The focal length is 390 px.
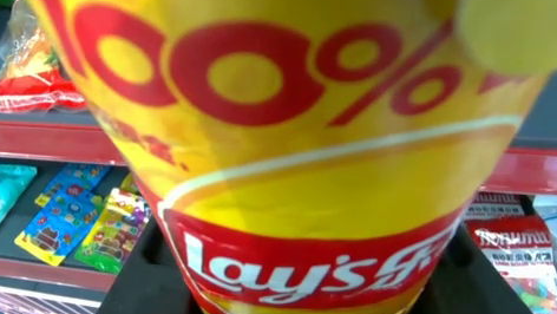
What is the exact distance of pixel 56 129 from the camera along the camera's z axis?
13.82 inches

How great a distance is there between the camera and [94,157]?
0.356 metres

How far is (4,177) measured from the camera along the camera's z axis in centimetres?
80.4

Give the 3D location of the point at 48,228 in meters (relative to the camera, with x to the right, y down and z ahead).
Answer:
(-0.438, 0.136, 0.710)

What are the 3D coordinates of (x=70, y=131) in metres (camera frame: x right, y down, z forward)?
(-0.194, -0.024, 0.349)

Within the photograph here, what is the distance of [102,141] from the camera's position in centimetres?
34.8

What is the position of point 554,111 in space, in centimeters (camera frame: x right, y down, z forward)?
(22.1, -3.6, 31.4)

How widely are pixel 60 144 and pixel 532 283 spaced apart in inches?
26.98

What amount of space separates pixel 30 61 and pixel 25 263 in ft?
1.651

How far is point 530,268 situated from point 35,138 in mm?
704

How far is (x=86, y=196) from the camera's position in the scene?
76.9 cm

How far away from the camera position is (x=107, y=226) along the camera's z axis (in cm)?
72.1

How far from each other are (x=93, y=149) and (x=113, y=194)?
44.7 cm

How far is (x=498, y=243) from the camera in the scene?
63.2 centimetres

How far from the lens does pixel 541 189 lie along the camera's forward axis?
299 millimetres

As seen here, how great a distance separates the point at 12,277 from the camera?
2.370 feet
